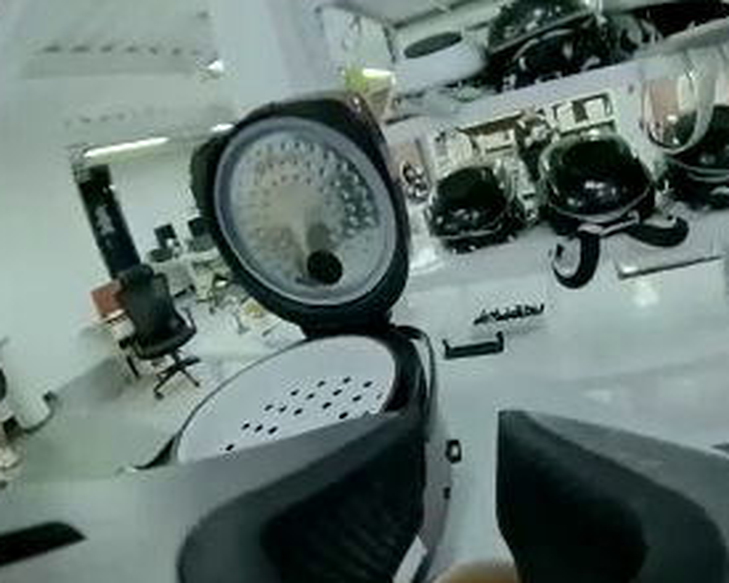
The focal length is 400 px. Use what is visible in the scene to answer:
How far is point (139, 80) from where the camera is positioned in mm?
3441

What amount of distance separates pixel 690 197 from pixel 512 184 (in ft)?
1.93

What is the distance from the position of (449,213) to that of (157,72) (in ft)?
11.45

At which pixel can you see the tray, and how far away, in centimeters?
(290, 396), 43.9 centimeters

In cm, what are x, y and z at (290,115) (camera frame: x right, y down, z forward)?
(-8.4, -18.2, 40.3)

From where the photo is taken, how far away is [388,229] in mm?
441

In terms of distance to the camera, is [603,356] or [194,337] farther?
[194,337]

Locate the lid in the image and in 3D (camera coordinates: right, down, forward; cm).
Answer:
(306, 215), at (-7.0, -8.8, 47.7)

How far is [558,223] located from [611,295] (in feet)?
1.91

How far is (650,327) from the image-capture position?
1121 mm

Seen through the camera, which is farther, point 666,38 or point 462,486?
point 666,38

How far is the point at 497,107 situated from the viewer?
2.807ft

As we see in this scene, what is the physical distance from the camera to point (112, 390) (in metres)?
4.09

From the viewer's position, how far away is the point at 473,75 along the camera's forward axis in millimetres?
915

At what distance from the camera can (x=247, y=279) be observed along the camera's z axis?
1.797ft

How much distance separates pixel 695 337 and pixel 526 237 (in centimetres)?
62.4

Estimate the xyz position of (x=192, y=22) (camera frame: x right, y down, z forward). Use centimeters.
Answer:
(-156.0, -216.2, 290.6)

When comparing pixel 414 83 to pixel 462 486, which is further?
pixel 414 83

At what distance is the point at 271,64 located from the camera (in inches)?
37.89
